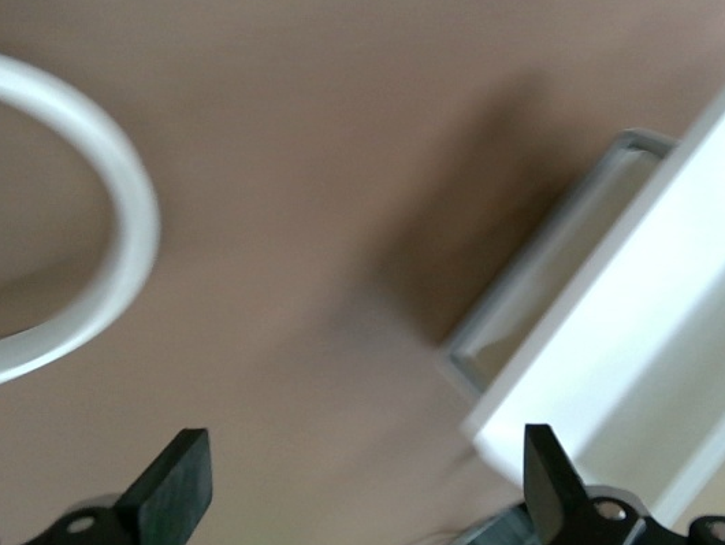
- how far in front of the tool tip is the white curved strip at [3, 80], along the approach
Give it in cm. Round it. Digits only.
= 6
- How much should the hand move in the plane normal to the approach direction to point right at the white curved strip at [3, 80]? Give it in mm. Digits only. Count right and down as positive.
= -153, -121
